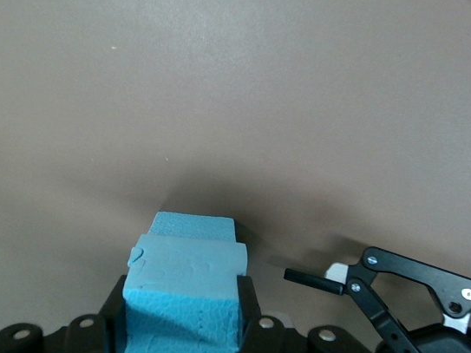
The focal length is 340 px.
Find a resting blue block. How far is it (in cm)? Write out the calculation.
Position in the image: (179, 290)
Edge pixels: (123, 291), (237, 298)
Size in the image = √((237 - 123)² + (298 - 291)²) = 114 px
Physical size ≈ 4.8 cm
Distance = focal length × physical size / size in the image = 340 × 4.8 / 114 = 14.3 cm
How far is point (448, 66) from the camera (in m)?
0.235
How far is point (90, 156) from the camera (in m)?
0.252
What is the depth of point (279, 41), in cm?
23.4
